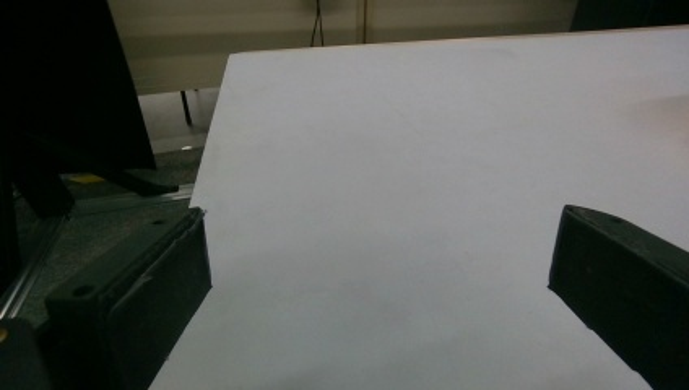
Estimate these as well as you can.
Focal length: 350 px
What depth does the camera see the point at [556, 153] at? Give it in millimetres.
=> 233 mm
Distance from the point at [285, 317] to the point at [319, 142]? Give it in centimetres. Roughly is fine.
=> 13 cm
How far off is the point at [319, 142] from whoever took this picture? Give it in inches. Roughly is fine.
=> 10 in
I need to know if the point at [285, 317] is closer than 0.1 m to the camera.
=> nope
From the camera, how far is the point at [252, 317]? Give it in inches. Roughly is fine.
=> 6 in
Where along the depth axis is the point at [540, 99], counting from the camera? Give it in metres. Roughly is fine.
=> 0.29 m
